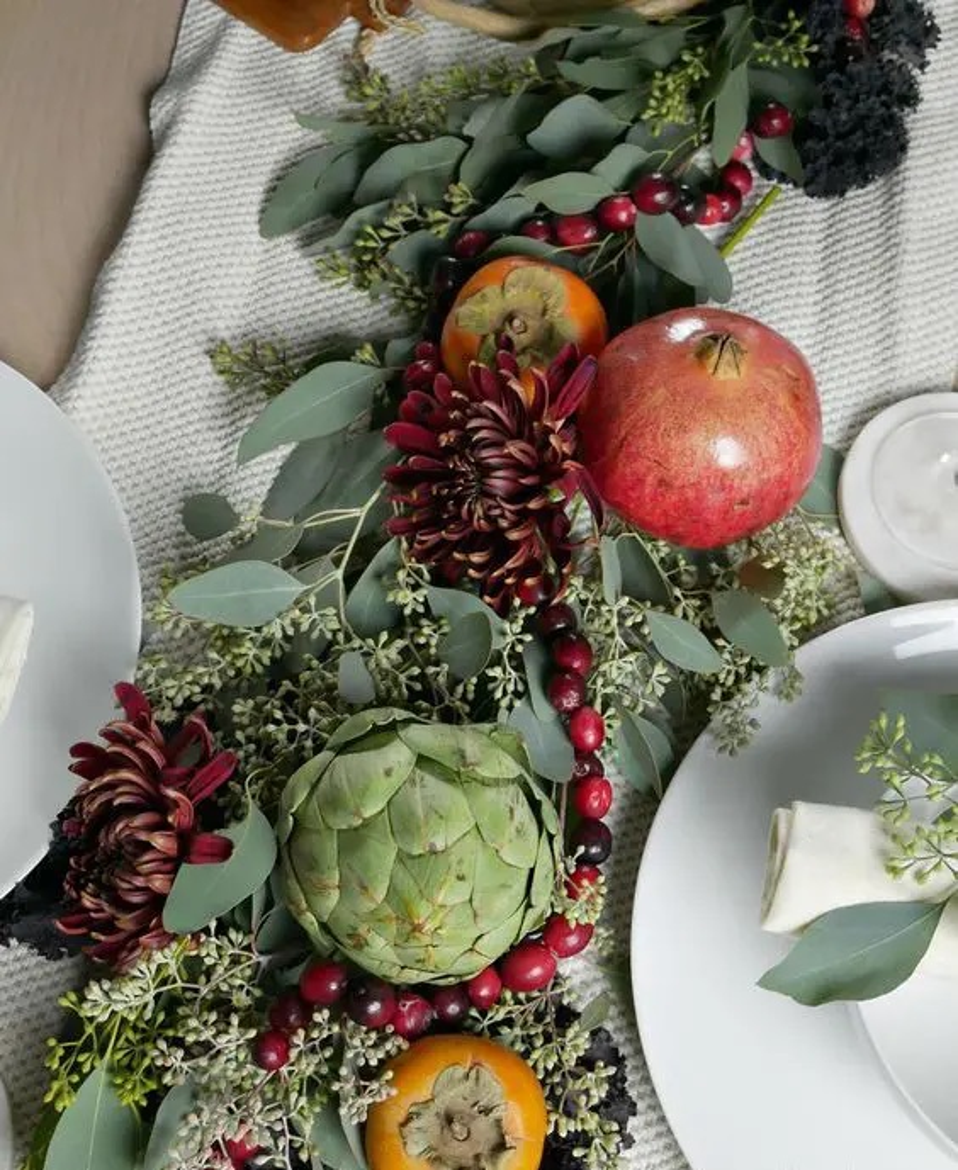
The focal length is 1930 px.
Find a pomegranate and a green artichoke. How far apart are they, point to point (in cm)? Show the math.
Pomegranate: at (702, 427), depth ~ 72.8 cm
Green artichoke: at (418, 848), depth ~ 67.4 cm
Gap across the image ~ 18.4 cm
Depth gap = 72.8 - 67.4 = 5.4 cm
Distance = sqrt(gap across the image**2 + depth gap**2) = sqrt(18.4**2 + 5.4**2) = 19.2 cm
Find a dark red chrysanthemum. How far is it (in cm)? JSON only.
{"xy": [138, 826], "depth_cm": 69.5}
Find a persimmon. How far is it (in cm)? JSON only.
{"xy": [522, 316], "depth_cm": 76.1}
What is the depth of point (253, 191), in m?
0.858
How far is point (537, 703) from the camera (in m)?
0.756
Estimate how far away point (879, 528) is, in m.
0.814
